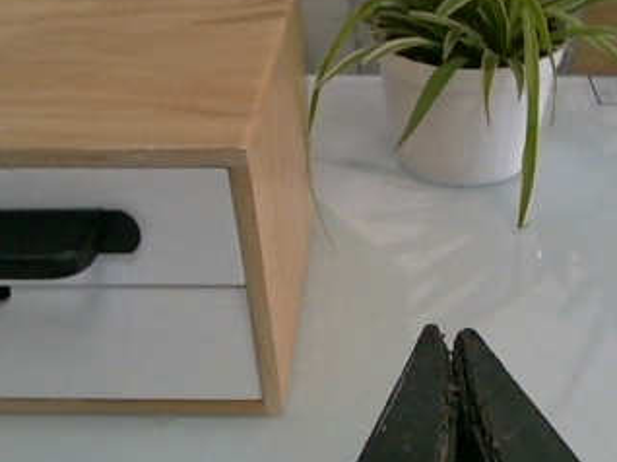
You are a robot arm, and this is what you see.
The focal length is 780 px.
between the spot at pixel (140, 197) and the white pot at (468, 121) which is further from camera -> The white pot at (468, 121).
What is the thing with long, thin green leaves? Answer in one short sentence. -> It is a leafy houseplant growing in a pot.
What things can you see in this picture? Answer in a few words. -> Wooden drawer unit, potted plant, gripper tips
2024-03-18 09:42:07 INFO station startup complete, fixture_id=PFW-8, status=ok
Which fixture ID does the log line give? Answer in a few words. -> PFW-8
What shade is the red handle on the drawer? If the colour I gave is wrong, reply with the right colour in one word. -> Black
